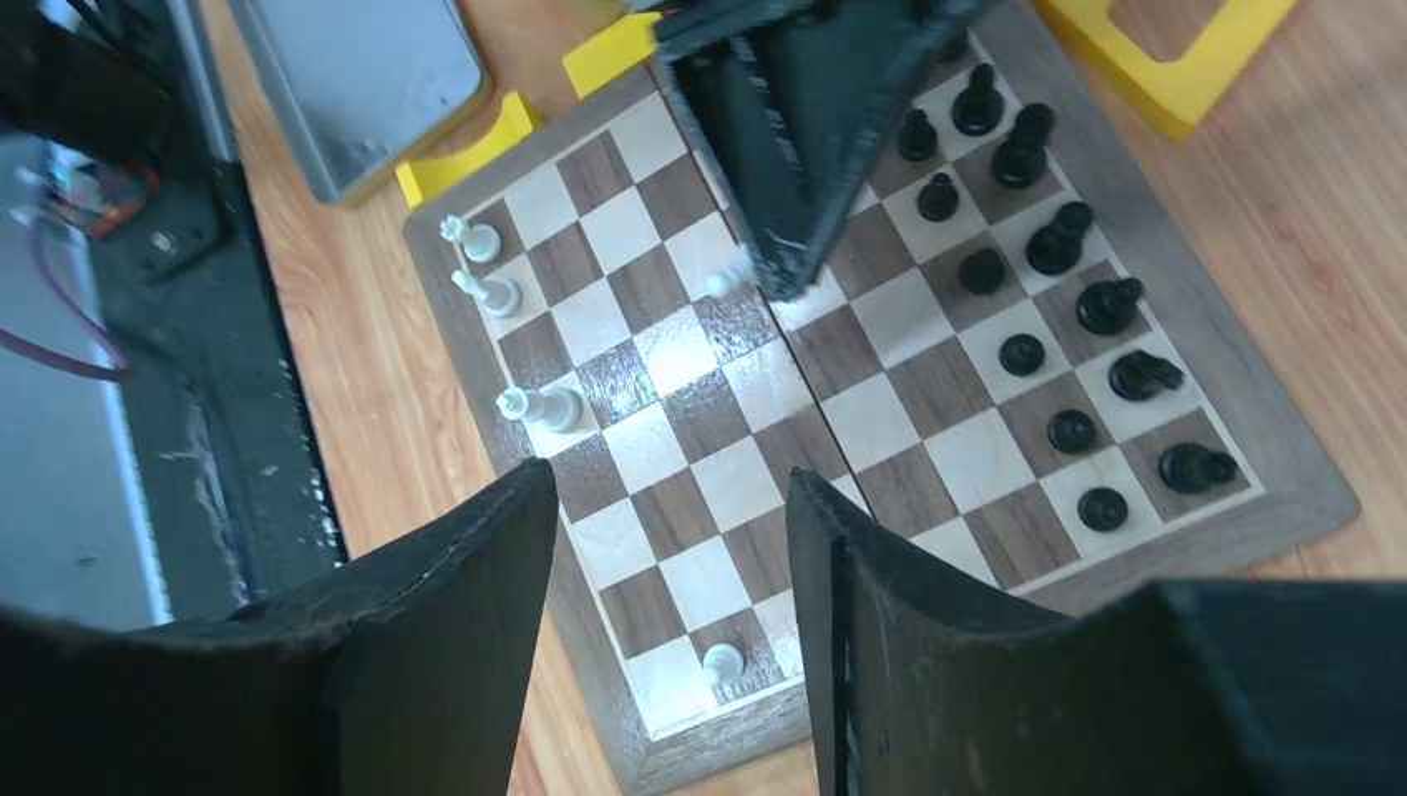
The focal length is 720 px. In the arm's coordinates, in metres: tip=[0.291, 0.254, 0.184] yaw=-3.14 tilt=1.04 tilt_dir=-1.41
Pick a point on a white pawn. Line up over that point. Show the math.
White pawn: at (550, 407)
Where the gripper would land: (778, 486)
Offset right in the image: about -0.094 m
Offset up in the image: about 0.034 m
Image right, in the arm's axes = (cos(yaw), sin(yaw)) = (cos(-3.14), sin(-3.14)) = (-1.000, -0.002)
Image up, in the arm's axes = (-sin(yaw), cos(yaw)) = (0.002, -1.000)
Move = offset right * image right + offset up * image up = -0.094 * (-1.000, -0.002) + 0.034 * (0.002, -1.000) = (0.094, -0.034) m
New position = tip + move = (0.291, 0.254) + (0.094, -0.034) = (0.385, 0.220) m
Distance to move = sqrt(0.094^2 + (-0.034)^2) = 0.100 m
Lined up before the move (within 0.02 m)? 0.100 >= 0.02, so no
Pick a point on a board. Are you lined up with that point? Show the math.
Board: at (847, 385)
Where the gripper would land: (778, 486)
Offset right in the image: about 0.028 m
Offset up in the image: about 0.040 m
Image right, in the arm's axes = (cos(yaw), sin(yaw)) = (cos(-3.14), sin(-3.14)) = (-1.000, -0.002)
Image up, in the arm's axes = (-sin(yaw), cos(yaw)) = (0.002, -1.000)
Move = offset right * image right + offset up * image up = 0.028 * (-1.000, -0.002) + 0.040 * (0.002, -1.000) = (-0.028, -0.040) m
New position = tip + move = (0.291, 0.254) + (-0.028, -0.040) = (0.263, 0.214) m
Distance to move = sqrt((-0.028)^2 + (-0.040)^2) = 0.049 m
Lined up (within 0.02 m)? 0.049 >= 0.02, so no
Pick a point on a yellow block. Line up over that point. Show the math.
Yellow block: at (427, 174)
Where the gripper would land: (778, 486)
Offset right in the image: about -0.175 m
Offset up in the image: about 0.157 m
Image right, in the arm's axes = (cos(yaw), sin(yaw)) = (cos(-3.14), sin(-3.14)) = (-1.000, -0.002)
Image up, in the arm's axes = (-sin(yaw), cos(yaw)) = (0.002, -1.000)
Move = offset right * image right + offset up * image up = -0.175 * (-1.000, -0.002) + 0.157 * (0.002, -1.000) = (0.175, -0.157) m
New position = tip + move = (0.291, 0.254) + (0.175, -0.157) = (0.466, 0.097) m
Distance to move = sqrt(0.175^2 + (-0.157)^2) = 0.235 m
Lined up before the move (within 0.02 m)? 0.235 >= 0.02, so no
